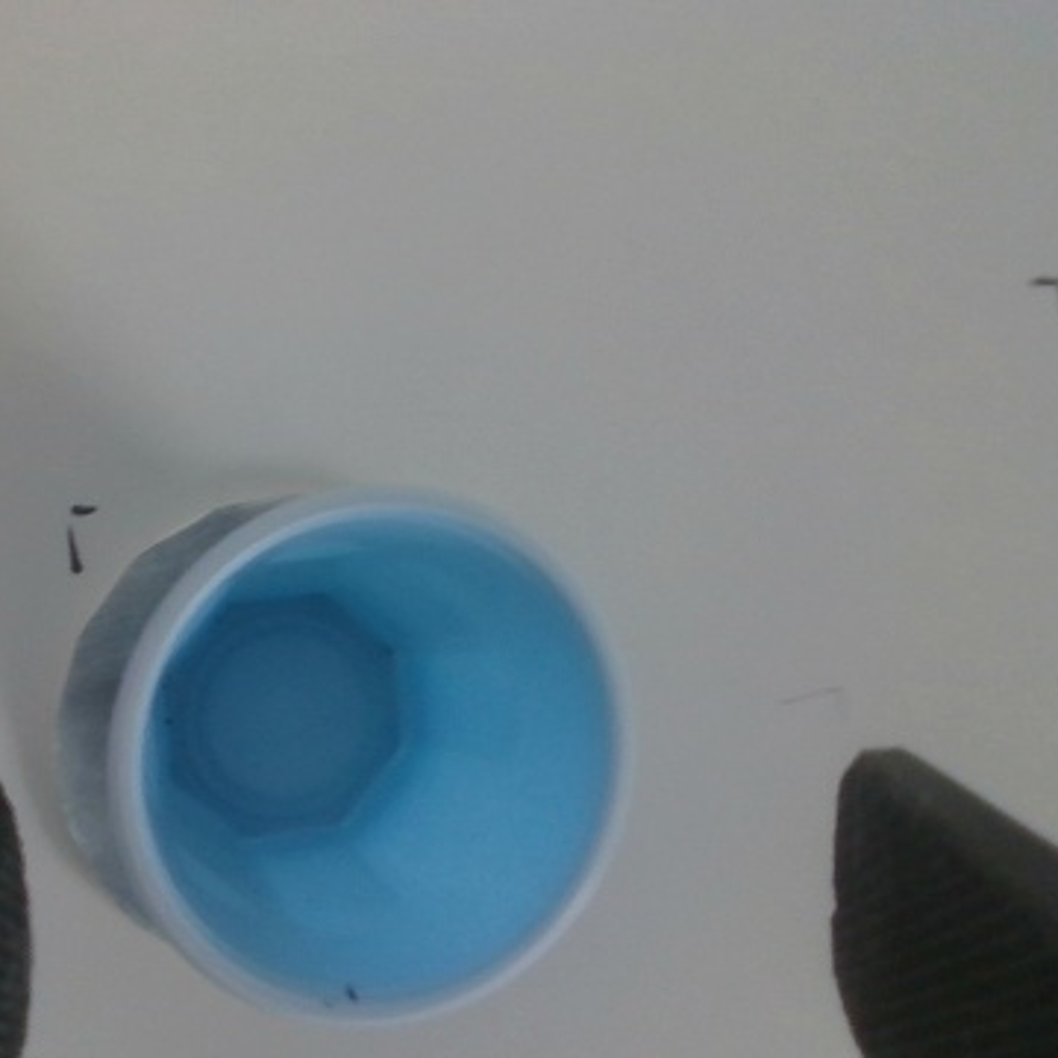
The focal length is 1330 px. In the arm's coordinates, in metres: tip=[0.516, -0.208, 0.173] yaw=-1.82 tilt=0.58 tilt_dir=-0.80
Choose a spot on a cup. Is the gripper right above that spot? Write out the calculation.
Cup: at (354, 747)
Going straight down, the gripper lands at: (205, 791)
Offset right in the picture ≈ 0.026 m
Offset up in the picture ≈ 0.007 m
Picture right, in the arm's axes = (cos(yaw), sin(yaw)) = (cos(-1.82), sin(-1.82)) = (-0.247, -0.969)
Picture up, in the arm's axes = (-sin(yaw), cos(yaw)) = (0.969, -0.247)
Move = offset right * picture right + offset up * picture up = 0.026 * (-0.247, -0.969) + 0.007 * (0.969, -0.247) = (0.000, -0.027) m
New position = tip + move = (0.516, -0.208) + (0.000, -0.027) = (0.516, -0.235) m
Length of the move = sqrt(0.000^2 + (-0.027)^2) = 0.027 m
Lined up (within 0.02 m)? 0.027 >= 0.02, so no
